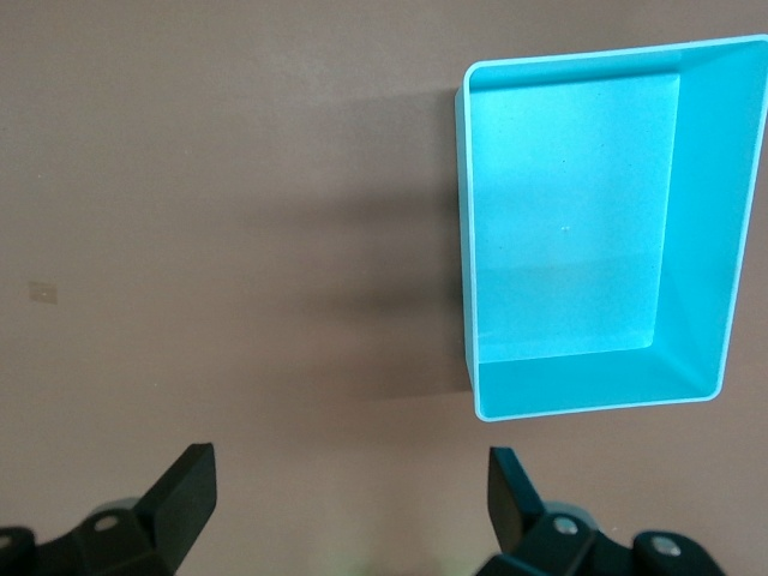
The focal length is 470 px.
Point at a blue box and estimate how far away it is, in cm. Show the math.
Pixel: (467, 240)
Opposite edges: (610, 51), (624, 406)
Apparent size = √((624 − 610)² + (406 − 51)²) = 355 px
Real size ≈ 32.3 cm
Distance = focal length × real size / apparent size = 470 × 32.3 / 355 = 42.8 cm
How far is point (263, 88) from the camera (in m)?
0.45
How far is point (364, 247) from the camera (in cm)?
49.7
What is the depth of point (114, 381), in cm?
53.8
